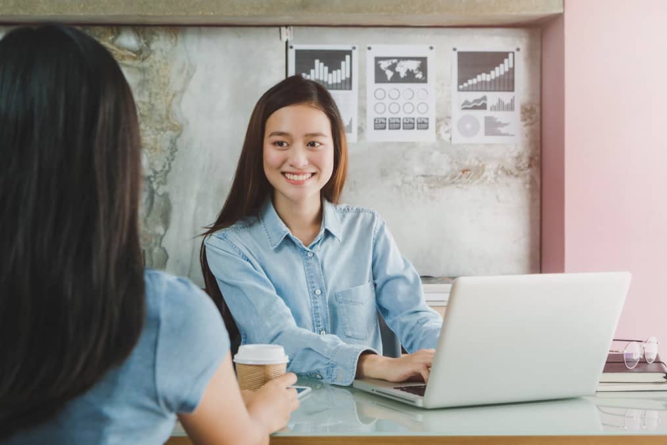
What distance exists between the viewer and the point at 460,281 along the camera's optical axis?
1040mm

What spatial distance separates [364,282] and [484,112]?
1.70 metres

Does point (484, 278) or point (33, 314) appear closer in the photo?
point (33, 314)

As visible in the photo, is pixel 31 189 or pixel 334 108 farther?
pixel 334 108

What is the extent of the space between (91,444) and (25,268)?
0.20 m

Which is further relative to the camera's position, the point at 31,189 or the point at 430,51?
the point at 430,51

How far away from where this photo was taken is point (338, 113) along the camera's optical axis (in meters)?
1.86

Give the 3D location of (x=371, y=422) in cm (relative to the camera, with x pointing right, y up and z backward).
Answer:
(6, -29, -106)

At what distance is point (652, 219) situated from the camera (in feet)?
9.92

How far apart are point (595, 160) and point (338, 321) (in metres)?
1.77

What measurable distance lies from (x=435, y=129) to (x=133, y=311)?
104 inches

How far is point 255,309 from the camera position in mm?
1566

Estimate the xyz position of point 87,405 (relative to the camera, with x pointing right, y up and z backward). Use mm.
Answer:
(-251, -186, -737)

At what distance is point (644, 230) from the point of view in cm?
302

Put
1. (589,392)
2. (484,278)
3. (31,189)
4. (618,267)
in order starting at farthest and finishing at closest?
1. (618,267)
2. (589,392)
3. (484,278)
4. (31,189)

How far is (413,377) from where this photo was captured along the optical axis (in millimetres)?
1312

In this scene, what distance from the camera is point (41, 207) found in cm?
70

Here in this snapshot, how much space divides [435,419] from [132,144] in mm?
606

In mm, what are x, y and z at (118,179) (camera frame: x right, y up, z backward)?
(-218, 44, -733)

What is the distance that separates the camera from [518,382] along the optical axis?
1146mm

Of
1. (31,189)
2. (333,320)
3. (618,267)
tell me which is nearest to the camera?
(31,189)

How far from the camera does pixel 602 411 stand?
115cm

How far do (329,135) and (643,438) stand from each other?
1.06 m
